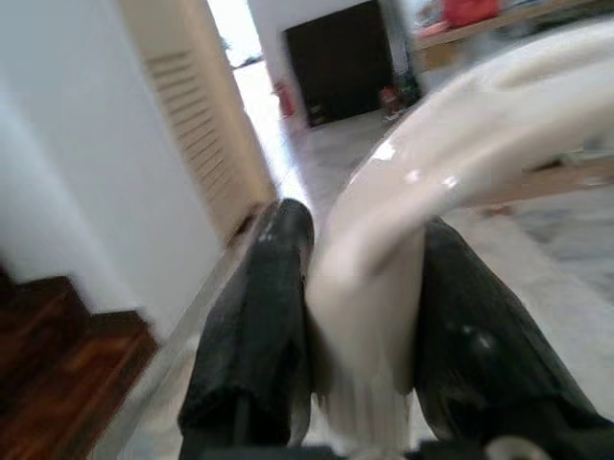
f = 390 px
Query: Estimate the camera's range to point x=590, y=92. Answer in metres.
Result: 0.060 metres
Query: Estimate the camera's range to point x=577, y=100. Answer in metres.
Result: 0.061 metres
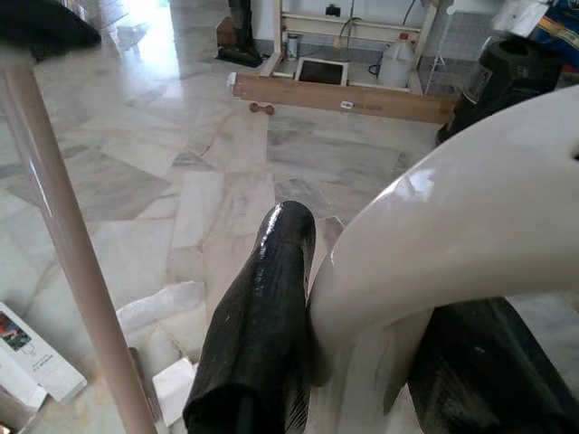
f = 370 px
Query: Estimate the camera's range to point x=198, y=181. Answer in metres.
Result: 1.225 metres
Query: Estimate the camera's range to point x=466, y=216. Answer in metres.
Result: 0.079 metres
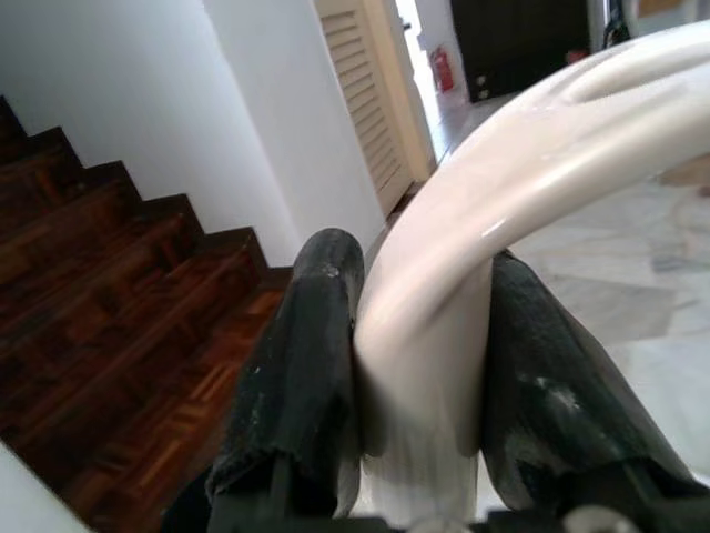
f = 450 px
Query: Estimate the camera's range to point x=315, y=249. Answer in metres.
Result: 0.080 metres
Query: Estimate the camera's range to point x=679, y=311. Answer in metres.
Result: 1.049 metres
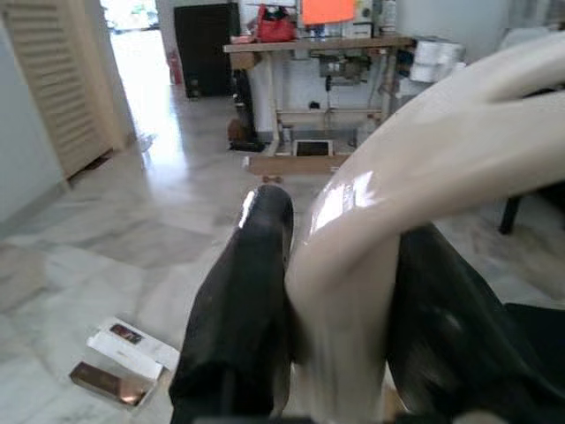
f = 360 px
Query: Estimate the camera's range to point x=489, y=146. Answer in metres.
Result: 0.060 metres
Query: Estimate the camera's range to point x=103, y=339. Answer in metres.
Result: 1.058 metres
